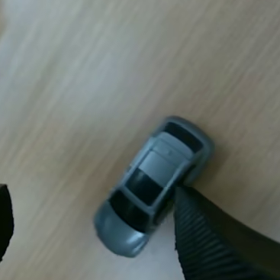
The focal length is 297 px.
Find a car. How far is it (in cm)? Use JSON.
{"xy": [154, 186], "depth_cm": 11.4}
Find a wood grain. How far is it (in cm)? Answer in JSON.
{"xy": [223, 22], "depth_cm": 12.8}
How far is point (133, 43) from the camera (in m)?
0.141
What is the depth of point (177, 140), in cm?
11.4
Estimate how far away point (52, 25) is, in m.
0.155
